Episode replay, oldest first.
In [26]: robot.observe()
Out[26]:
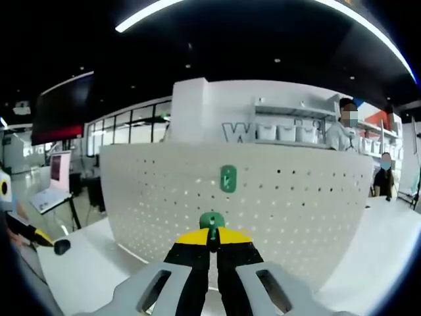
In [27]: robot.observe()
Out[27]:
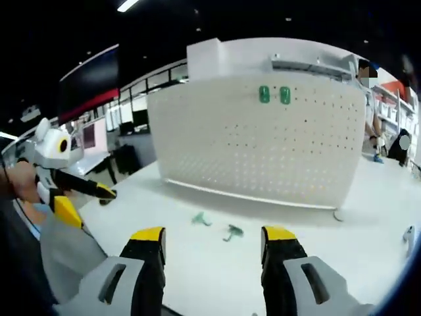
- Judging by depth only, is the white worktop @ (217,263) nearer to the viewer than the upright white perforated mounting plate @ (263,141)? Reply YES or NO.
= YES
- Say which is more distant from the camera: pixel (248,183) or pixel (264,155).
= pixel (248,183)
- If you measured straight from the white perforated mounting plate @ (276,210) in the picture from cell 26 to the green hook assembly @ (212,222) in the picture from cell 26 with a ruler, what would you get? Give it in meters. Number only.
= 0.14
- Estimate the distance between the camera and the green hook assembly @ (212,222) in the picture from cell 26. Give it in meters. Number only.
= 0.12
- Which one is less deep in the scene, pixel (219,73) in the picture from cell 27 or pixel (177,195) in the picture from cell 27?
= pixel (177,195) in the picture from cell 27
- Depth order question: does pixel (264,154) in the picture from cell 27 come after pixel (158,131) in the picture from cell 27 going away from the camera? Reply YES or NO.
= NO
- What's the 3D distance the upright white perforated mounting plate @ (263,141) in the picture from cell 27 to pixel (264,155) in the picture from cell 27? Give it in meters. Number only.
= 0.04
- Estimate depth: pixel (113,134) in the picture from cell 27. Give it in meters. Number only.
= 3.92
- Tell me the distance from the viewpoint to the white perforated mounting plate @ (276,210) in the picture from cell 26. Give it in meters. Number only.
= 0.20
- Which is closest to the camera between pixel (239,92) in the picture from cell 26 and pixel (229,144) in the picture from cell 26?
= pixel (229,144) in the picture from cell 26
